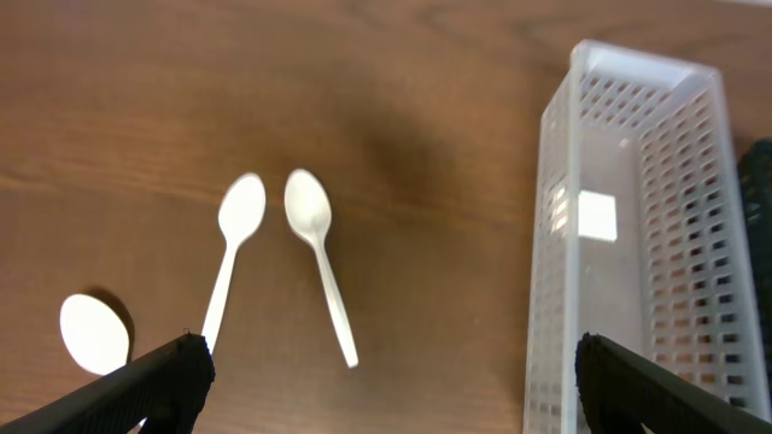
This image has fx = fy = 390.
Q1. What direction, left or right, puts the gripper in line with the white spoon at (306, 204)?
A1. left

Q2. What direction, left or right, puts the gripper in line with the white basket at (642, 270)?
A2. right

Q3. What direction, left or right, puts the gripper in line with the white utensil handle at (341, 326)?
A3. left

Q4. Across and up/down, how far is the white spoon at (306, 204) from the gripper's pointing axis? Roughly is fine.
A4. left 7 cm, then down 7 cm

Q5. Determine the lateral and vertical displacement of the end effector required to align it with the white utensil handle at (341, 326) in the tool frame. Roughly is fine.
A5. left 4 cm, then down 15 cm

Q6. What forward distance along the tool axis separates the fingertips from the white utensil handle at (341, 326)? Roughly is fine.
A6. roughly 18 cm

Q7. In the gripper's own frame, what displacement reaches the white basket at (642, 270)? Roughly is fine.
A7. right 24 cm, then down 13 cm, then forward 23 cm

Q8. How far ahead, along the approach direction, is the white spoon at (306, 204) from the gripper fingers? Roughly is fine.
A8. roughly 25 cm

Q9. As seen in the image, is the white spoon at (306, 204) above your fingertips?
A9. yes

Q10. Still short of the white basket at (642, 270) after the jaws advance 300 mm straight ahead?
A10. no

